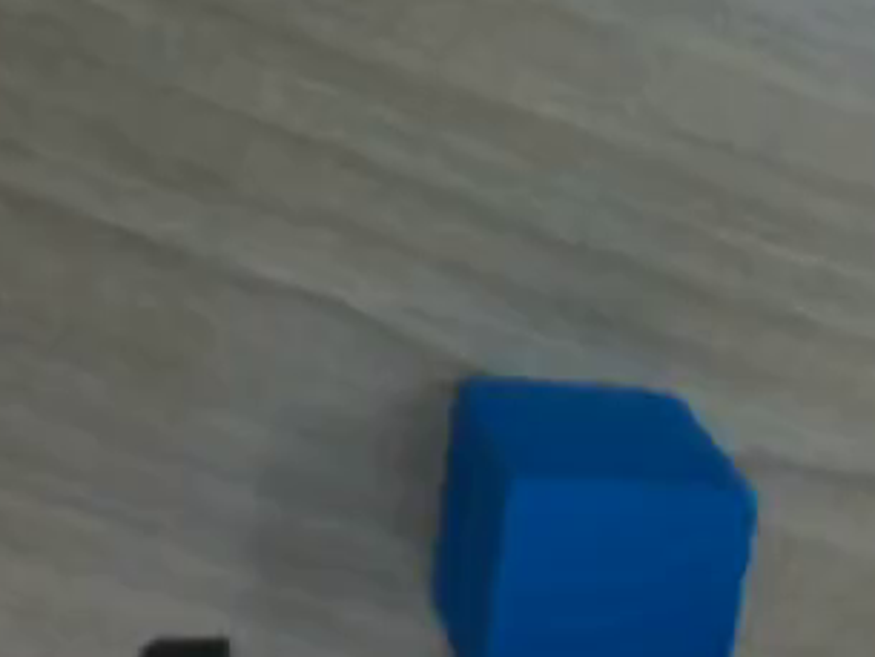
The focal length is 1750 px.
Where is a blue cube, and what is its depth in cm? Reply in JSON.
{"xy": [601, 520], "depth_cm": 16.8}
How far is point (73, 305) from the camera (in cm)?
18.2
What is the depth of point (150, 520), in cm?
18.8
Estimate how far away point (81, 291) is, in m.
0.182
